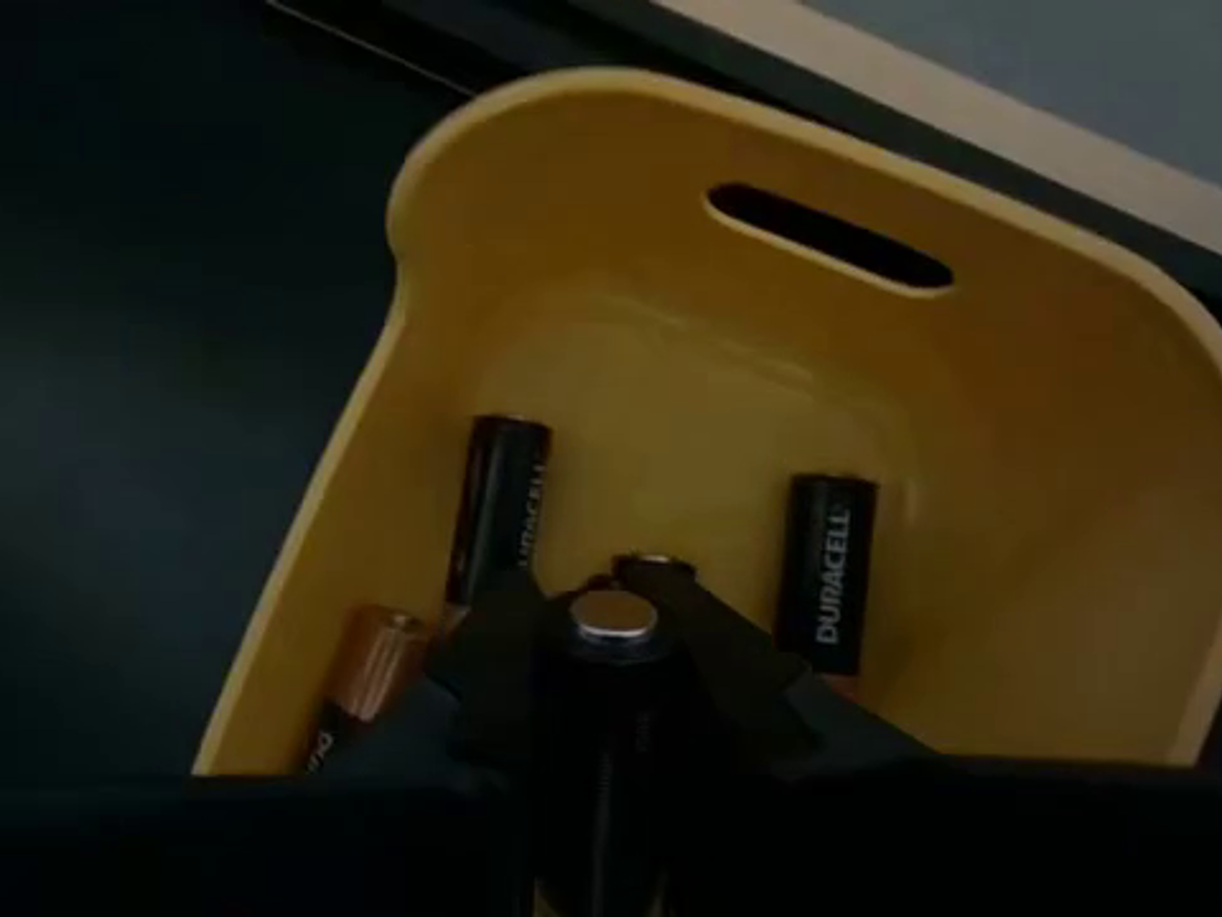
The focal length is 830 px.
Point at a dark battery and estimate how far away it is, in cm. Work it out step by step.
Pixel: (500, 508)
Edge pixels: (459, 516), (535, 529)
Span in pixels = √((535 − 459)² + (529 − 516)²) = 77 px
Physical span ≈ 1.2 cm
Distance from the camera = focal length × physical span ÷ span in pixels = 830 × 1.2 ÷ 77 = 12.9 cm
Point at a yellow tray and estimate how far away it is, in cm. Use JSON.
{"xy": [1032, 393], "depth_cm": 10.7}
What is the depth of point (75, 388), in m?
0.161
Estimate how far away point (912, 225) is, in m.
0.094
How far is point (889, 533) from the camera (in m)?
0.134
